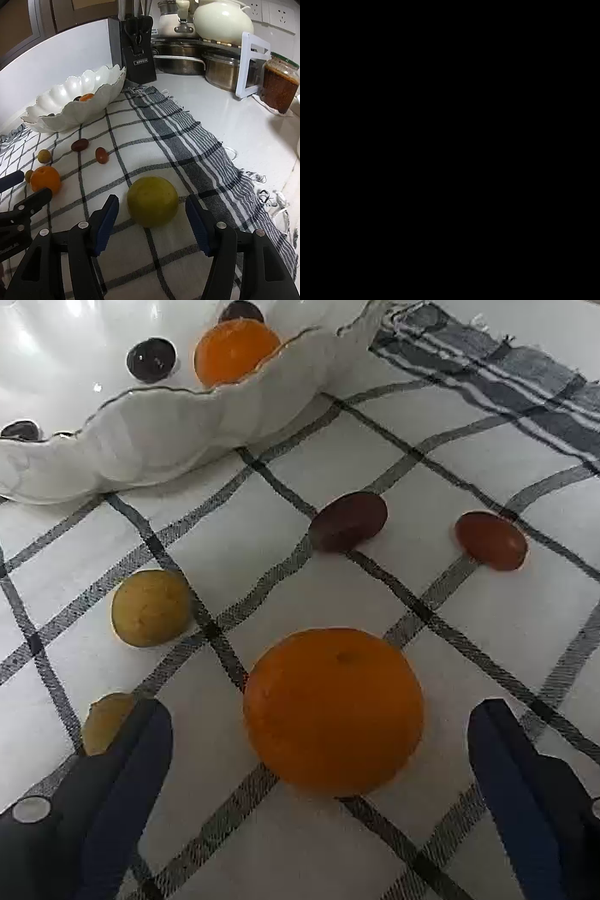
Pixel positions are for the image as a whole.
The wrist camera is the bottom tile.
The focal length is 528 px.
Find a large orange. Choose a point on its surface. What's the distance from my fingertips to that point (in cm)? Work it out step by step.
Where the fingertips would meet: pixel (318, 708), depth ≈ 13.1 cm
Large orange: pixel (332, 710), depth ≈ 12.2 cm
Forward = object depth - fingertip depth = 12.2 - 13.1 = -0.9 cm
Right of the fingertips ≈ 0.3 cm
Down from the fingertips ≈ -0.2 cm
Total distance = sqrt(forward^2 + right^2 + down^2) = sqrt((-0.9)^2 + 0.3^2 + (-0.2)^2) = 1.0 cm
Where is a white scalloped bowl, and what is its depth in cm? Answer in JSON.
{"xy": [53, 451], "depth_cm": 16.3}
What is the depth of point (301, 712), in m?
0.122
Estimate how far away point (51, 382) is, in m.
0.305
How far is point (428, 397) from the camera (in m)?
0.269
